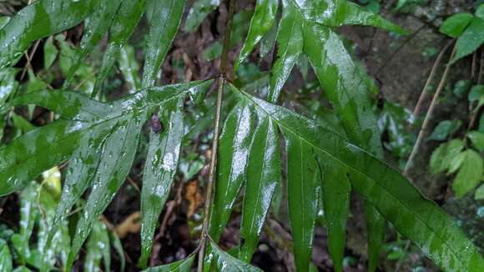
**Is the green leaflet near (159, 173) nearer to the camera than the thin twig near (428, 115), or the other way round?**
green leaflet

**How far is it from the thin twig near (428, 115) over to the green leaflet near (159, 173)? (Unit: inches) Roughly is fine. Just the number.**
11

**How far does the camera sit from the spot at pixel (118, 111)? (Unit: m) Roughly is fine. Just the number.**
0.34

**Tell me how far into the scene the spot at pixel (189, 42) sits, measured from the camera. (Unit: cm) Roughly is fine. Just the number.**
59

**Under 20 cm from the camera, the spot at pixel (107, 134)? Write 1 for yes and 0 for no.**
0

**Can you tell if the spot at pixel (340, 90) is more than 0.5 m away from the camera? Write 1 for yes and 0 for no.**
0

